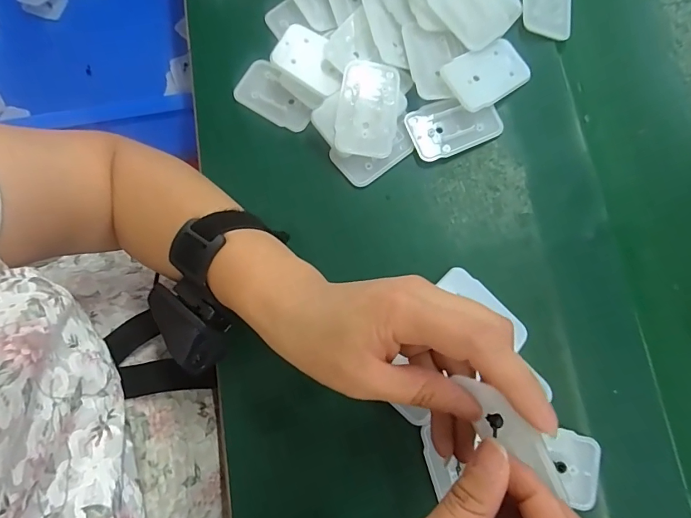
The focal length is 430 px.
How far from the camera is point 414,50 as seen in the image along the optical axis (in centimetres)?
33.1

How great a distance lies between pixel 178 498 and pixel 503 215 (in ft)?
1.040

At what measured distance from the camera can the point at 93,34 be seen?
2.243ft

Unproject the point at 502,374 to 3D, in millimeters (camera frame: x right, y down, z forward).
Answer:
(62, 45, 167)

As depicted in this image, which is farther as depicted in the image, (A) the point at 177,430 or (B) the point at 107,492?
(A) the point at 177,430

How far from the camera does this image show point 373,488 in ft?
0.948

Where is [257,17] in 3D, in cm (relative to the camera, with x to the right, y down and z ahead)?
(-7.6, -20.7, 36.4)

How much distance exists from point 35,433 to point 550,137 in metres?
0.365

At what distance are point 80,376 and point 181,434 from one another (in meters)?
0.113

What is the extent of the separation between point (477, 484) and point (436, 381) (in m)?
0.045

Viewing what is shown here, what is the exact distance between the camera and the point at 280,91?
1.134 feet

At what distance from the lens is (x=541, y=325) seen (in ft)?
0.994

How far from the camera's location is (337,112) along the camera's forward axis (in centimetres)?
31.7

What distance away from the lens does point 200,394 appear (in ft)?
1.129

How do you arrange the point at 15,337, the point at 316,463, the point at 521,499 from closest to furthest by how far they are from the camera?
1. the point at 521,499
2. the point at 15,337
3. the point at 316,463

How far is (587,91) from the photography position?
337 mm

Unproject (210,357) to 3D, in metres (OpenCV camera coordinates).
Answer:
(-0.082, 0.060, 0.258)

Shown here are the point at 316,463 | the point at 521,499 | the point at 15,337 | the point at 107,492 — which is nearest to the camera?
the point at 521,499

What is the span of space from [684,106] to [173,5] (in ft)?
2.308

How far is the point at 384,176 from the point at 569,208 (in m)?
0.136

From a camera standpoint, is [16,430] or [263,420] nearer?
[16,430]

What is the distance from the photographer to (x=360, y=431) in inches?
12.14

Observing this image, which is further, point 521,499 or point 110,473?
point 110,473
